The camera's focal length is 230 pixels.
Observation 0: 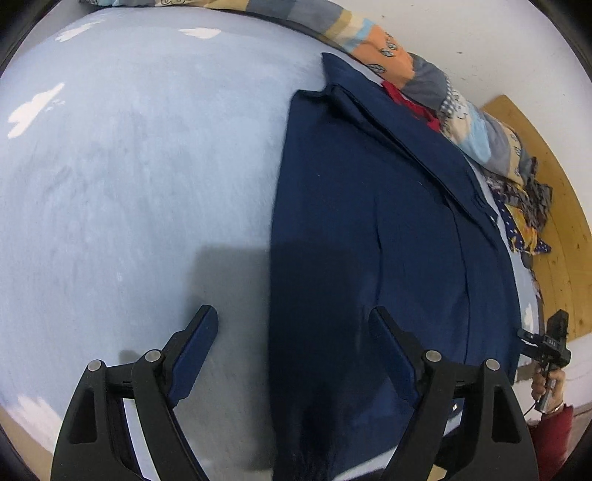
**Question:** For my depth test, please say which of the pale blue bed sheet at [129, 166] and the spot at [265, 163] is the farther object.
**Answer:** The spot at [265, 163]

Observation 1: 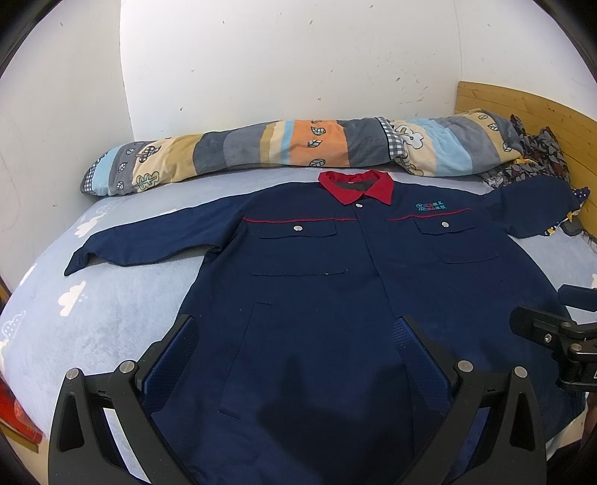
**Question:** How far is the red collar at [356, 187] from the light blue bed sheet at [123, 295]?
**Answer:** Approx. 50.6 centimeters

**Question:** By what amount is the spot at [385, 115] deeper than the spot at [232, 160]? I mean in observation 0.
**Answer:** Approx. 10.2 centimeters

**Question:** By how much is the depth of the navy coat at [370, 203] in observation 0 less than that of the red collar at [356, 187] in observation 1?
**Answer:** 30.1 centimeters

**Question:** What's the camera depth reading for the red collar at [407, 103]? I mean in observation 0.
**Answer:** Approx. 41.4 centimeters

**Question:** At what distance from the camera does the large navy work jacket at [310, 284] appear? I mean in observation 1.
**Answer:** Approx. 26.9 centimeters

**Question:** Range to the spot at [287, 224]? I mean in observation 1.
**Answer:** Approx. 37.2 centimeters

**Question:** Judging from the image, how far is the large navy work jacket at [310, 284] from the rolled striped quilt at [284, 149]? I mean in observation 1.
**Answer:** Approx. 47.9 centimeters

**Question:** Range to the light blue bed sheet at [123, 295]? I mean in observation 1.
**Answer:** Approx. 28.4 centimeters

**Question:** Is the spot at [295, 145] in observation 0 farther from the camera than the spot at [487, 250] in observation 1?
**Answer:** No

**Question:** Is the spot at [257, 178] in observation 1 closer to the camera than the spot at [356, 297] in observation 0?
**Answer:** No

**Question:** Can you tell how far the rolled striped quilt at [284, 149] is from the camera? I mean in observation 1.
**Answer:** Approx. 61.5 centimeters

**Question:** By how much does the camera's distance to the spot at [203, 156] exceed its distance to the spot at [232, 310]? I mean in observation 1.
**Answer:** Approx. 38.8 centimeters

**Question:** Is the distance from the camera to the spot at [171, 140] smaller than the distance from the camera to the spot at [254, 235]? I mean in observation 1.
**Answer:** No

